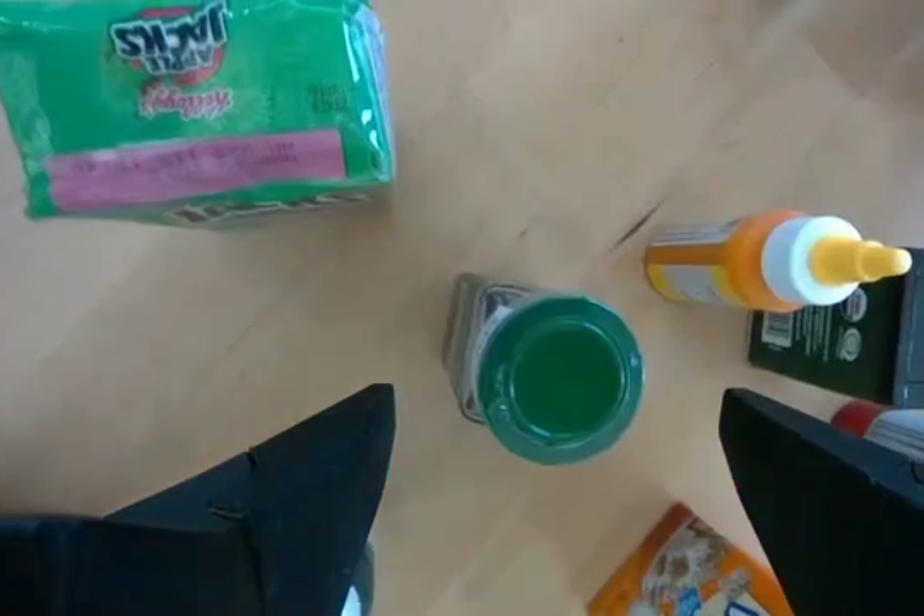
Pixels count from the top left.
Is the fingertip distance to the green cap at (562, 365) shorter than 0.06 meters? yes
